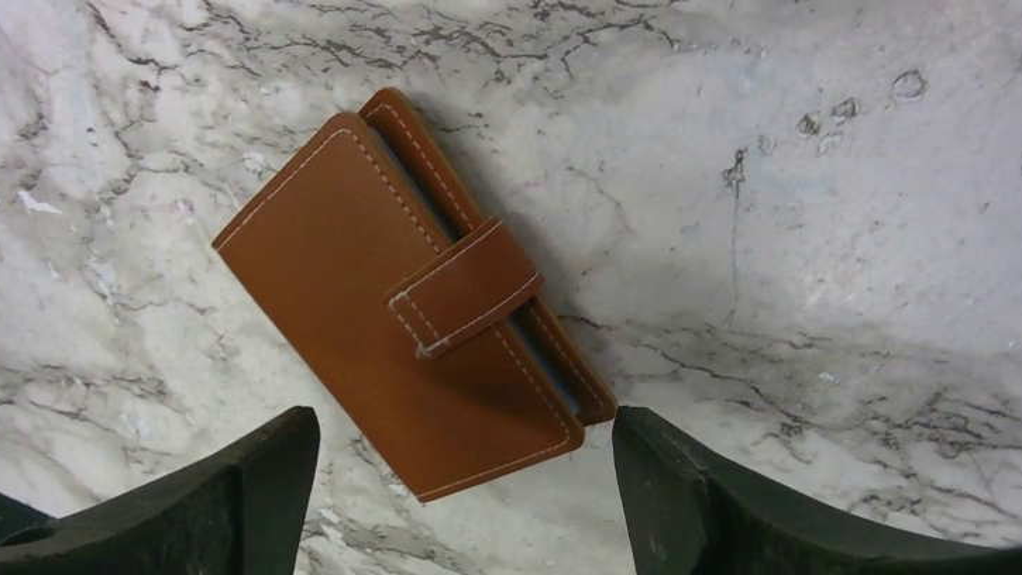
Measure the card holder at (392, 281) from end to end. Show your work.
Physical size ~ 10.2 cm
Endpoints: (294, 155), (541, 460)
Size in the image = sqrt((541 - 294)**2 + (460 - 155)**2) = 392 px
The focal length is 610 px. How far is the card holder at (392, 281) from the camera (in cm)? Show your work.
Depth = focal length * physical size / size in the image = 610 * 10.2 / 392 = 15.9 cm
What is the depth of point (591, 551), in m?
0.205
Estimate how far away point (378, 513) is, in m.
0.229
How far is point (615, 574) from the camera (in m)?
0.206
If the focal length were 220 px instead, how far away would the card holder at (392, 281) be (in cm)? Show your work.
Depth = focal length * physical size / size in the image = 220 * 10.2 / 392 = 5.7 cm
